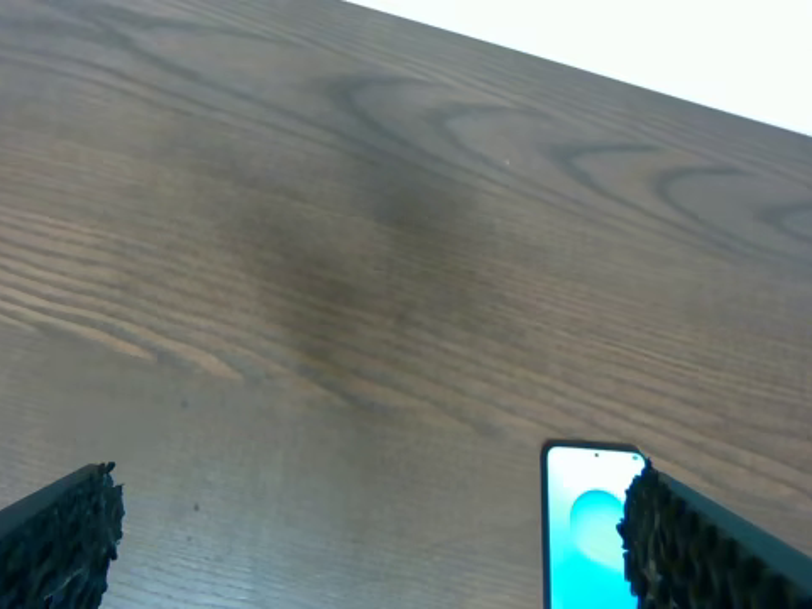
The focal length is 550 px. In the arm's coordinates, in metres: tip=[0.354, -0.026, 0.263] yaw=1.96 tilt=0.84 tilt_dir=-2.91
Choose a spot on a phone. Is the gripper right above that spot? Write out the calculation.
Phone: pixel (589, 467)
Spot straight below the gripper: (299, 510)
Gap right in the picture ≈ 0.195 m
Gap up in the picture ≈ 0.029 m
Picture right, in the arm's axes = (cos(yaw), sin(yaw)) = (cos(1.96), sin(1.96)) = (-0.379, 0.925)
Picture up, in the arm's axes = (-sin(yaw), cos(yaw)) = (-0.925, -0.379)
Move = gap right × picture right + gap up × picture up = 0.195 × (-0.379, 0.925) + 0.029 × (-0.925, -0.379) = (-0.101, 0.169) m
Goal = tip + move = (0.354, -0.026) + (-0.101, 0.169) = (0.253, 0.143) m
Length of the move = √((-0.101)² + 0.169²) = 0.197 m
Lined up (within 0.02 m)? 0.197 ≥ 0.02, so no
